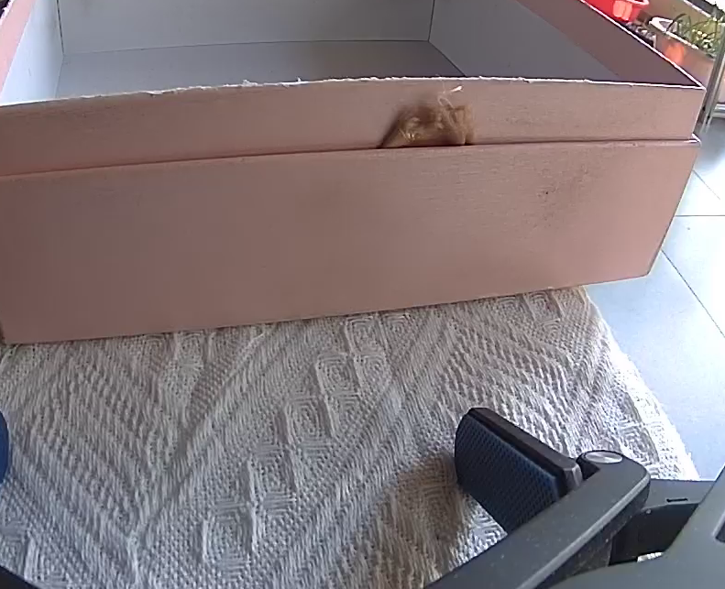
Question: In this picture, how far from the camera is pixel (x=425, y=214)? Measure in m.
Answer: 0.167 meters

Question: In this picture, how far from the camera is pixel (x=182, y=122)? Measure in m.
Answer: 0.134 meters

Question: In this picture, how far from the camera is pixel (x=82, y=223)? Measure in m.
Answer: 0.140 meters

